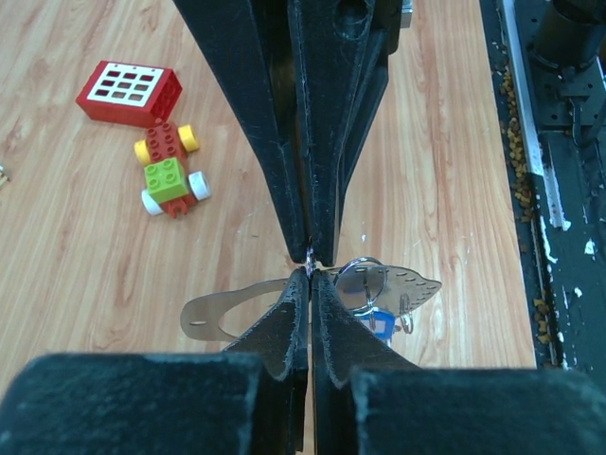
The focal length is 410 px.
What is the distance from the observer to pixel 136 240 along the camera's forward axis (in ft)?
1.35

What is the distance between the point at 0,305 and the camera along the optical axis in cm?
39.8

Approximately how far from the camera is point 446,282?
1.155 feet

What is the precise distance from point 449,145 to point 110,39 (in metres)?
0.46

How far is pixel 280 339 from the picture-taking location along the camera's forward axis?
8.6cm

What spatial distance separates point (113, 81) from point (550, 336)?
509 millimetres

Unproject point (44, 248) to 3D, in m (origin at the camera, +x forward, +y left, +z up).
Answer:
(0.420, 0.263, -0.022)

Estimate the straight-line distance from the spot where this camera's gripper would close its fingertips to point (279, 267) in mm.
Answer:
231

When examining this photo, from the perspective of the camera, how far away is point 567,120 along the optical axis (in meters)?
0.40

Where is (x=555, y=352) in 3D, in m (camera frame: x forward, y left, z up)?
(0.322, -0.205, -0.101)

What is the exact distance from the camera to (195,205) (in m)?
0.42

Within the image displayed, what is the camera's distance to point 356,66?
0.323 feet

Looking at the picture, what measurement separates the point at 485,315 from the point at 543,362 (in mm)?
58

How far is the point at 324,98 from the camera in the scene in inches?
4.08

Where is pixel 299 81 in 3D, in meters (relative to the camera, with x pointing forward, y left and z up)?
(0.103, 0.001, 0.036)

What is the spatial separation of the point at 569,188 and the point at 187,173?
37.3 centimetres

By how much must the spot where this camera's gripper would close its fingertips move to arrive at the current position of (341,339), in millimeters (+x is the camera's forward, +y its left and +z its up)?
(-63, -5, -5)

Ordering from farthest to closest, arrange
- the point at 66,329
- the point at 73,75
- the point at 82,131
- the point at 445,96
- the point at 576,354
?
the point at 73,75 → the point at 82,131 → the point at 445,96 → the point at 66,329 → the point at 576,354

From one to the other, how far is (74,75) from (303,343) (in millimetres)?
573

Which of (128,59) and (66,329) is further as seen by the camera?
(128,59)

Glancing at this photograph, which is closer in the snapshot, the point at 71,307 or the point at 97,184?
the point at 71,307

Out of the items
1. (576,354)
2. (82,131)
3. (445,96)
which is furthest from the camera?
(82,131)

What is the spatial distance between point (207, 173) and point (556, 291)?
346mm

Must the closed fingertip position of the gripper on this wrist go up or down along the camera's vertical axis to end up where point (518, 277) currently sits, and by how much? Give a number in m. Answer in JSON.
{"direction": "down", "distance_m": 0.024}

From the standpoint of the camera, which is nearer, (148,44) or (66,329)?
(66,329)

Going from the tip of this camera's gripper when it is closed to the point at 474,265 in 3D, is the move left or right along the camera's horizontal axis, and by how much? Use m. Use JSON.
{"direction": "right", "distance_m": 0.148}

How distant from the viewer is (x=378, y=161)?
16.30 inches
